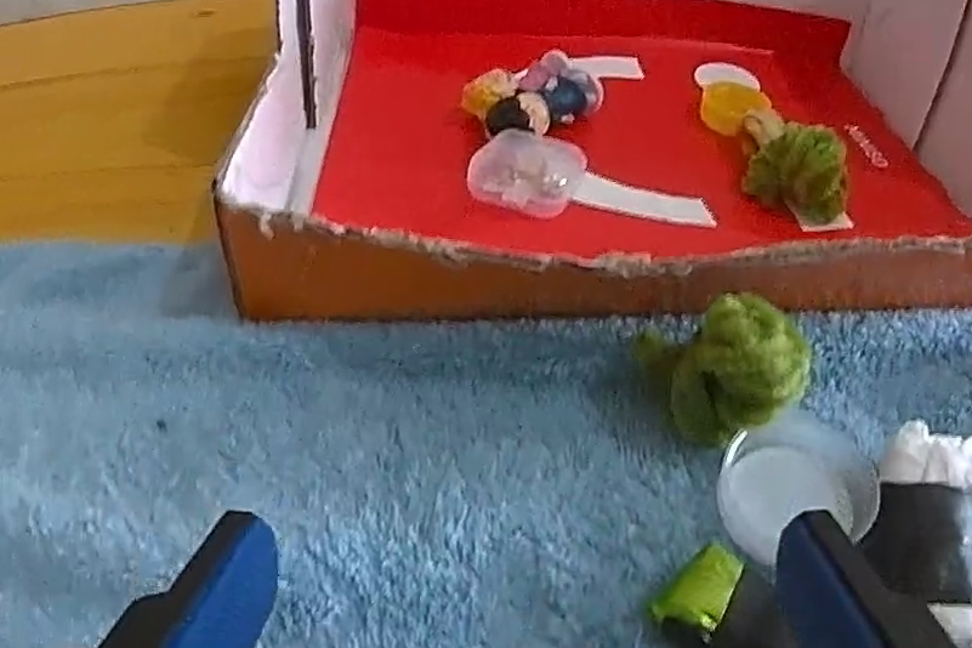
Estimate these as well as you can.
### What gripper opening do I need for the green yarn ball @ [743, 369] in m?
0.035

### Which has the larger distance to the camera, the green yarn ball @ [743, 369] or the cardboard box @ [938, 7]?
cardboard box

